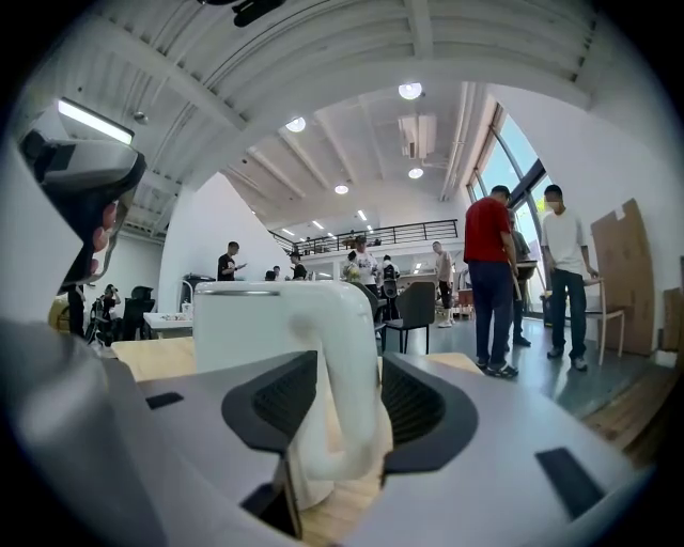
Input: how about the spot at pixel (403, 165), is it farther than 10 feet from the camera
Output: yes
Input: Check if the spot at pixel (300, 189) is closer to camera than the spot at pixel (261, 180).
Output: no
Input: Is the spot at pixel (218, 153) or is the spot at pixel (463, 282) the farther one from the camera? Tell me briefly.
Output: I'd go with the spot at pixel (463, 282).
Input: Which object, the spot at pixel (447, 201) or the spot at pixel (246, 232), has more distance to the camera? Tell me briefly.
Output: Farther: the spot at pixel (447, 201)
Input: Checking: how far is the spot at pixel (261, 180) from the spot at pixel (246, 232), in feet? Tell me briefly.
Output: Around 11.8 feet, point to point.
Input: How far is the spot at pixel (403, 165) located from the spot at pixel (300, 189), in feet? Tell me briefly.
Output: My estimate is 14.8 feet.
